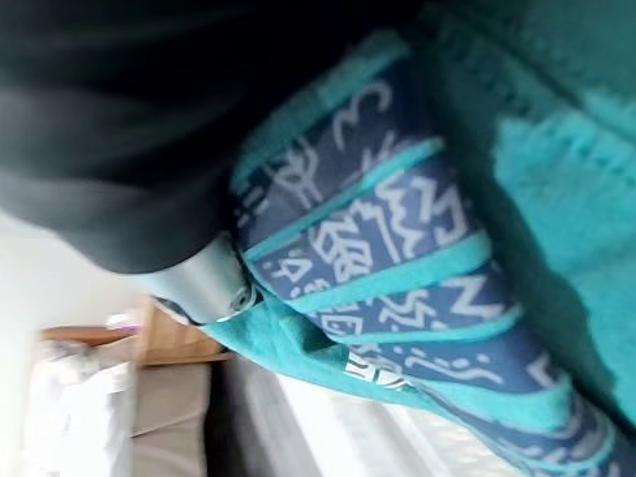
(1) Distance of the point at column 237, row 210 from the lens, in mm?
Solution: ~66 mm
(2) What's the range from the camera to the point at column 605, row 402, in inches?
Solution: ~2.4 in
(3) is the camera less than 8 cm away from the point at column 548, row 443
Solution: yes
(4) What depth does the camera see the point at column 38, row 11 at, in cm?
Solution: ~4.4 cm
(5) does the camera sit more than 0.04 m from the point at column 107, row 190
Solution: yes
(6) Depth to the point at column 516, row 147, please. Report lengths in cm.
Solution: ~5.7 cm
